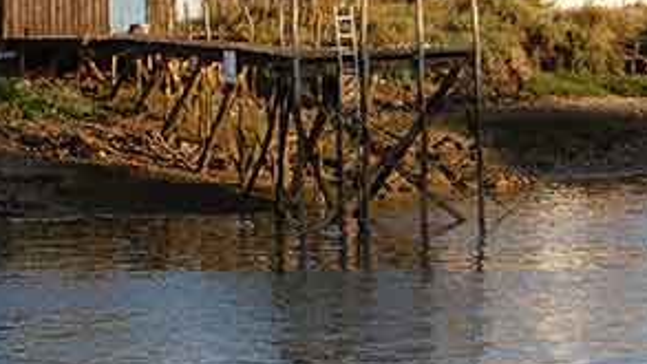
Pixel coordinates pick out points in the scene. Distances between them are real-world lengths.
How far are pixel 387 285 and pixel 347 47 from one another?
30.3 feet

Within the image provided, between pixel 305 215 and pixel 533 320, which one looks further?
pixel 305 215

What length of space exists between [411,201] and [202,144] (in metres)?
4.65

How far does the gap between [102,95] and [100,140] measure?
3.41 metres

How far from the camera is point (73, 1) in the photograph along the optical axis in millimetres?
49624

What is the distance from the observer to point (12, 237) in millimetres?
37558

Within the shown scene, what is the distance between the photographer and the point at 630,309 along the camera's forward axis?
3115 cm

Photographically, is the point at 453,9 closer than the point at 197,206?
No

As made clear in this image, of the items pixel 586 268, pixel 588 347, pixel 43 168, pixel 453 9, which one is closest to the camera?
pixel 588 347

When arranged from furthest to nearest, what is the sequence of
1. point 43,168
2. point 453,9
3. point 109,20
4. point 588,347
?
point 453,9 > point 109,20 > point 43,168 > point 588,347

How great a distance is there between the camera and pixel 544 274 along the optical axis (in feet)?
112

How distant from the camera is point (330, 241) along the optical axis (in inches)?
1473

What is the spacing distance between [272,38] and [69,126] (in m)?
7.32

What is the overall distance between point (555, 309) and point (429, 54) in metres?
9.29

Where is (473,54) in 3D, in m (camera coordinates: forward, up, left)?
(39.82, 2.28, -2.68)

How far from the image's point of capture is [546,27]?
57.5 metres

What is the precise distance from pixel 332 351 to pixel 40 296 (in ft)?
19.1

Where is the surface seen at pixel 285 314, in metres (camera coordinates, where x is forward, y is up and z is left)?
(30.63, -1.82, 0.52)

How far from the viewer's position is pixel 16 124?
145ft

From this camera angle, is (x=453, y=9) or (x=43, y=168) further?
(x=453, y=9)

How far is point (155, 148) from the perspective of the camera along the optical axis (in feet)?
142

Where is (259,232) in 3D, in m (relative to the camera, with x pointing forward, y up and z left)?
(38.45, -0.88, 1.11)

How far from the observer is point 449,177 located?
143 feet
